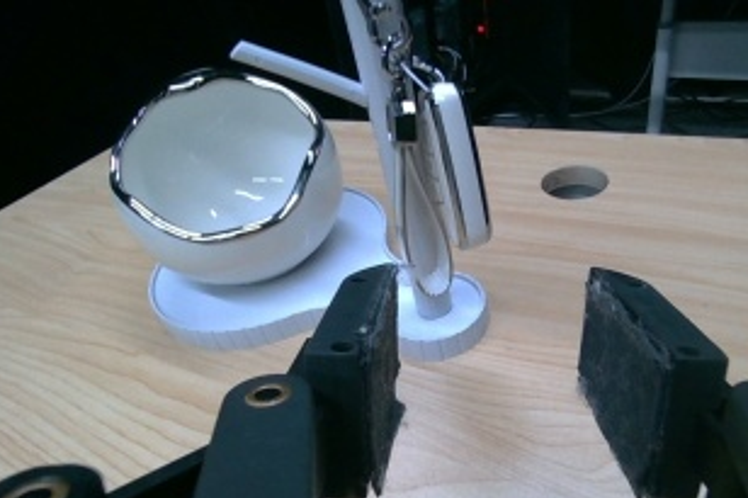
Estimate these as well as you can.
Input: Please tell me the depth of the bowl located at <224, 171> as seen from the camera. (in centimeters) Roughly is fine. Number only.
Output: 36
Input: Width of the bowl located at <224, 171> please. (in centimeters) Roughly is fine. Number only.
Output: 13
